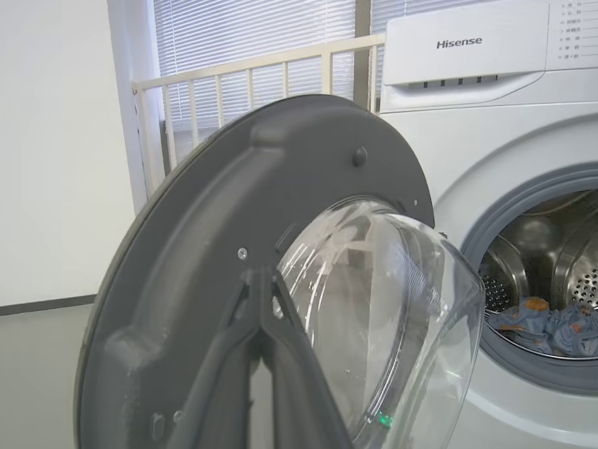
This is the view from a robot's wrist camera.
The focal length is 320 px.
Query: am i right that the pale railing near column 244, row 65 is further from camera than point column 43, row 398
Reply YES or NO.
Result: YES
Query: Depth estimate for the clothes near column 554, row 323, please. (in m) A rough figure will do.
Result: 0.59
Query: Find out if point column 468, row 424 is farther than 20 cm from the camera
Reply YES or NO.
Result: YES
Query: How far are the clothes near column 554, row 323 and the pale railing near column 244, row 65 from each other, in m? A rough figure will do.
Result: 1.22
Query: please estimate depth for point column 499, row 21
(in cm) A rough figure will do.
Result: 39
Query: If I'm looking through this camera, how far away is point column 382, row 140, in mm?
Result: 267
